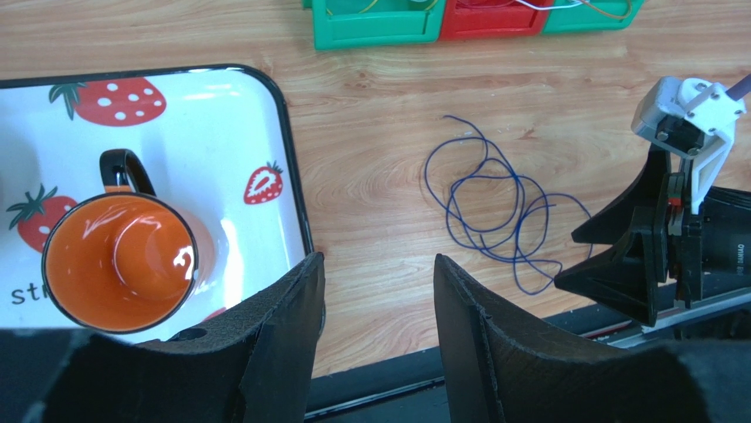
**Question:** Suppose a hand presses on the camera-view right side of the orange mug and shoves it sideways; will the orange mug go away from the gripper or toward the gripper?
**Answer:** Away from the gripper.

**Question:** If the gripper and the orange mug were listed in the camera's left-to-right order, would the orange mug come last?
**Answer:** No.

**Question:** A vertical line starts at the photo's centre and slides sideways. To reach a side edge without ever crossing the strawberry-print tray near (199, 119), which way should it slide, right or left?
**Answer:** Right.

